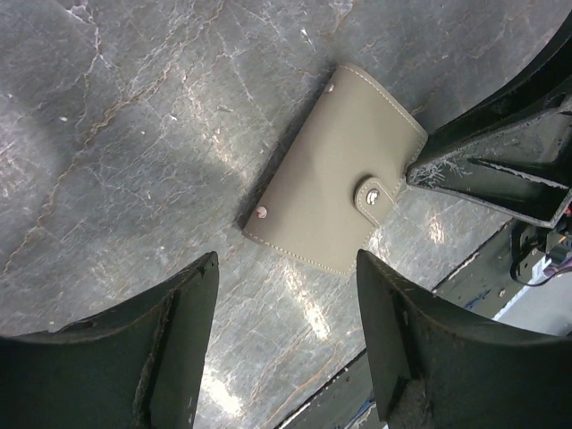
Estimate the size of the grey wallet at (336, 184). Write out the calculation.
Actual size: about 10.3 cm
Edge pixels: (295, 257), (389, 94)
Size in the image = sqrt((389 - 295)^2 + (257 - 94)^2) = 188 px
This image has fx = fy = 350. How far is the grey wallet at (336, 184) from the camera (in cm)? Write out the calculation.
Depth = focal length * actual size / size in the image = 350 * 10.3 / 188 = 19.2 cm
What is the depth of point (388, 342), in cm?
10.1
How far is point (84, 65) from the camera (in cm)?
13.3
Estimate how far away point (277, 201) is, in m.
0.183
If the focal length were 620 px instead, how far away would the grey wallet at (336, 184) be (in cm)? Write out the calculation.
Depth = focal length * actual size / size in the image = 620 * 10.3 / 188 = 34.0 cm
